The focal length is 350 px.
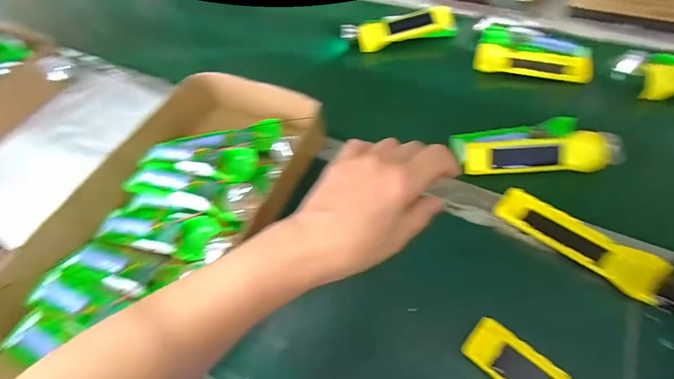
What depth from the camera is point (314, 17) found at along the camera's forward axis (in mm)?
957

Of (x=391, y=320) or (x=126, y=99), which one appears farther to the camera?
(x=126, y=99)

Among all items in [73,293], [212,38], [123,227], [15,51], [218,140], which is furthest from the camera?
[212,38]

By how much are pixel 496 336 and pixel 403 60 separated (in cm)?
51.5

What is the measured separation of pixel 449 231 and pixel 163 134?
407 millimetres

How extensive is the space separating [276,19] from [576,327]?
95.4 cm

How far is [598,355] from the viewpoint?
1.110ft

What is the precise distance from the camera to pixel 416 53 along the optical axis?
0.664 meters

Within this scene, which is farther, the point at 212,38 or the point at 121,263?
the point at 212,38

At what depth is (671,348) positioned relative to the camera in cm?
33.1

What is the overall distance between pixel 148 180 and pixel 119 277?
0.395ft

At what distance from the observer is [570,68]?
552 mm

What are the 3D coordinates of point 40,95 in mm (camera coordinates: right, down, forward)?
(-519, -165, 618)

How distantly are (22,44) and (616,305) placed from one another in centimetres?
95.5

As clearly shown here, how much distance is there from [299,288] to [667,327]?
1.197ft

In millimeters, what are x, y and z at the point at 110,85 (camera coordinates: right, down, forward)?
(-415, -192, 648)

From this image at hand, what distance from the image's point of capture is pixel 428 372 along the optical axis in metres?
0.434

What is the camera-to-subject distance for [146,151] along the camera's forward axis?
18.81 inches

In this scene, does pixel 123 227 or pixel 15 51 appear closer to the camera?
pixel 123 227

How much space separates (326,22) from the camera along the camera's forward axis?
95.0cm

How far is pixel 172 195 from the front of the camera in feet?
1.376

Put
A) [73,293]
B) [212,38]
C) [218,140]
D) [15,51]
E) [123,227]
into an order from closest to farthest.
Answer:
1. [73,293]
2. [123,227]
3. [218,140]
4. [15,51]
5. [212,38]

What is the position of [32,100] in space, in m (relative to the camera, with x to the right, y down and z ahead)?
(-0.528, -0.154, 0.613)
